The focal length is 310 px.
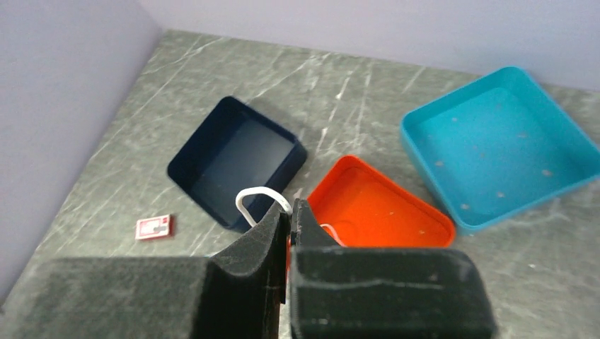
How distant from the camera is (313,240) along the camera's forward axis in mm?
92

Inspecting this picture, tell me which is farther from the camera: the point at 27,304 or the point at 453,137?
the point at 453,137

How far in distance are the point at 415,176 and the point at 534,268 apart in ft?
0.61

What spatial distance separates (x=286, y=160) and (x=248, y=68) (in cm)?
27.1

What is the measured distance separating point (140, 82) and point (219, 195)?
0.39m

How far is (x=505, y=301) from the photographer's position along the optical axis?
0.38m

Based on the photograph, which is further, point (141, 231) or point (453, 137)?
point (141, 231)

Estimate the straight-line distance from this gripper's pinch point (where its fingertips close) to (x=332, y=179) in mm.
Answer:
329

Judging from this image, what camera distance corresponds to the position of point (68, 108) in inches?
25.16

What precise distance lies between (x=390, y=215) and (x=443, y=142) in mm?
142

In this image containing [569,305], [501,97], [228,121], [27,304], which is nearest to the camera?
[27,304]

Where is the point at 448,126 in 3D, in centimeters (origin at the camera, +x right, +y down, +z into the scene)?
(22.4, -6.5, 47.8)

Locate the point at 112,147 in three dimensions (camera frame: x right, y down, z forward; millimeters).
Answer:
(-428, -45, 677)

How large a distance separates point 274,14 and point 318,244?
0.57m

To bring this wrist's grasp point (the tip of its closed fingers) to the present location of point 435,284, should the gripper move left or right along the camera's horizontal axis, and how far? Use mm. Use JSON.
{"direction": "right", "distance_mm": 19}

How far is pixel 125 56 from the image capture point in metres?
0.72

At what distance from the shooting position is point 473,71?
498 millimetres

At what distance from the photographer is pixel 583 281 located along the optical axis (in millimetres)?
369

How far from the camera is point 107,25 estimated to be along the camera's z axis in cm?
66.6

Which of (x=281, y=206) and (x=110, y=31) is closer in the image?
(x=281, y=206)

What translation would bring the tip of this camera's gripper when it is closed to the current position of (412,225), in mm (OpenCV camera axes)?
(160, 65, 294)

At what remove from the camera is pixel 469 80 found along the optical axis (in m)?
0.50

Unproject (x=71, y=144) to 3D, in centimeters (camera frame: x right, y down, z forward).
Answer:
(-50.9, -5.2, 66.2)

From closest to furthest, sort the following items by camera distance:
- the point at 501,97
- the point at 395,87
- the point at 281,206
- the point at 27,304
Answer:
the point at 27,304, the point at 281,206, the point at 501,97, the point at 395,87

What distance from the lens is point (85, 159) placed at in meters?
0.69

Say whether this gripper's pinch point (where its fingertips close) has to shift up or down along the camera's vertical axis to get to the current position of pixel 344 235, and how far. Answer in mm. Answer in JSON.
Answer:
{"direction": "down", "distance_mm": 84}

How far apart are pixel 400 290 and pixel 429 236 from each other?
1.448 ft
